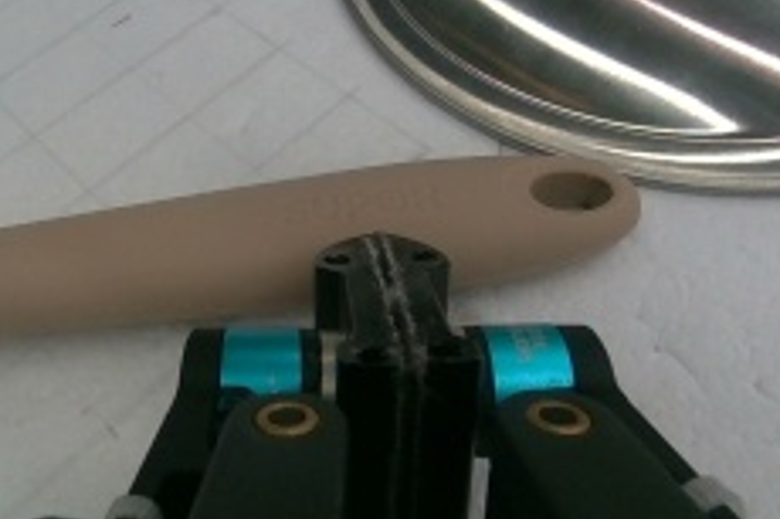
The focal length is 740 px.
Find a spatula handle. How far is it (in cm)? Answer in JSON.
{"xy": [89, 266], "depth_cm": 10.0}
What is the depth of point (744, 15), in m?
0.129
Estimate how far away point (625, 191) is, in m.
0.108
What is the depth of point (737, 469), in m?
0.099
